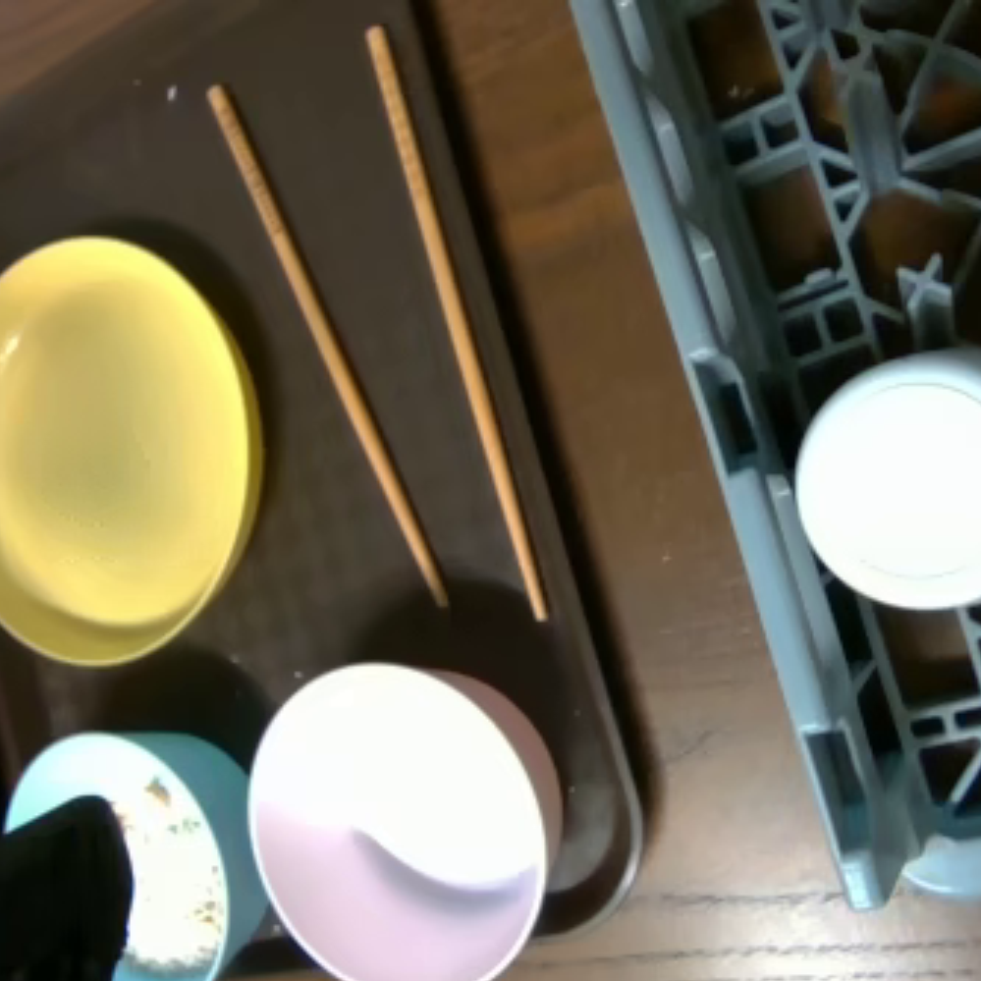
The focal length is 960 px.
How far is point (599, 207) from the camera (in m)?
0.347
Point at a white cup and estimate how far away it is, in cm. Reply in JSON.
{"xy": [947, 487], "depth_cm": 21.0}
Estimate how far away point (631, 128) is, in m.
0.238
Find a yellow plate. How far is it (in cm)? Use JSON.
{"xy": [95, 422], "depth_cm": 43.2}
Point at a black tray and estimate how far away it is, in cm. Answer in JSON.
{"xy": [95, 160], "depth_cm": 42.9}
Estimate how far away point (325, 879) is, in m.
0.365
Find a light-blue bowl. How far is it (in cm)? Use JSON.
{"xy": [101, 764], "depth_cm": 41.5}
